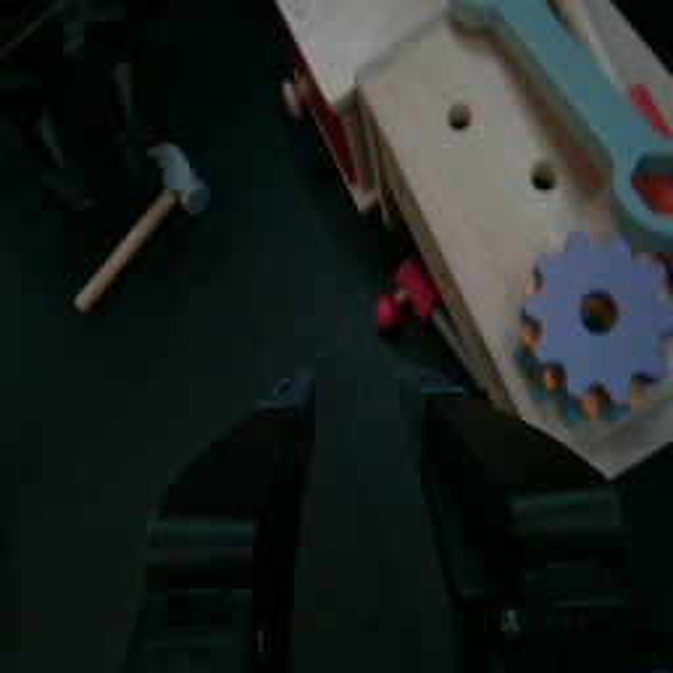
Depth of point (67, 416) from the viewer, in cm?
24 centimetres
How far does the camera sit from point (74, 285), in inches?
10 inches
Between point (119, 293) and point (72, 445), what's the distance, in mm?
71 millimetres
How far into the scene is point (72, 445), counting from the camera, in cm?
23 centimetres
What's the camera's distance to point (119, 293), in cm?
25 centimetres
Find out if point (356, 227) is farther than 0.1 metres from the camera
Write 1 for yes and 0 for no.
1
